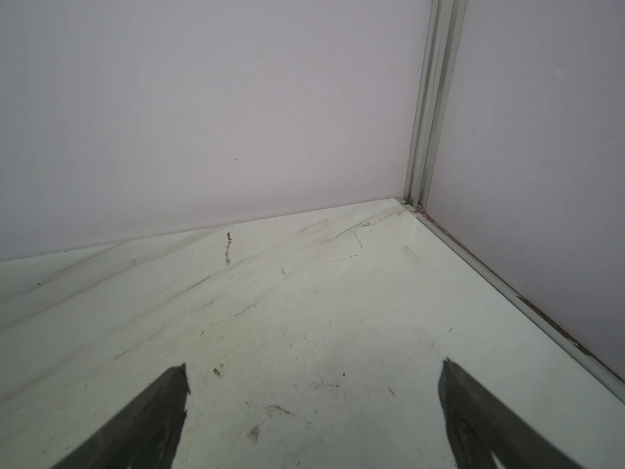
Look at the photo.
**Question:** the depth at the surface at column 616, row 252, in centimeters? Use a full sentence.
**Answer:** From where the picture was taken, the surface at column 616, row 252 is about 23.5 cm away.

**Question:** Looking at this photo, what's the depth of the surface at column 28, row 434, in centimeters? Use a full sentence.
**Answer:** From the viewpoint of this photo, the surface at column 28, row 434 is 18.4 cm away.

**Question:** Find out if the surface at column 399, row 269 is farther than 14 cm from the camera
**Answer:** yes

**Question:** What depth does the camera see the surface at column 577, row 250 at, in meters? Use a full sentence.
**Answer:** The surface at column 577, row 250 lies at roughly 0.263 m from the camera.

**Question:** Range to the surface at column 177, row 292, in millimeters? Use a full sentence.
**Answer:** Along the camera's viewing axis, the surface at column 177, row 292 is 289 mm out.

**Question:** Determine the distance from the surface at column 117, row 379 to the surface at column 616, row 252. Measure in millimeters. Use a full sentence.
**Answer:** Between the surface at column 117, row 379 and the surface at column 616, row 252, the distance is 436 mm.

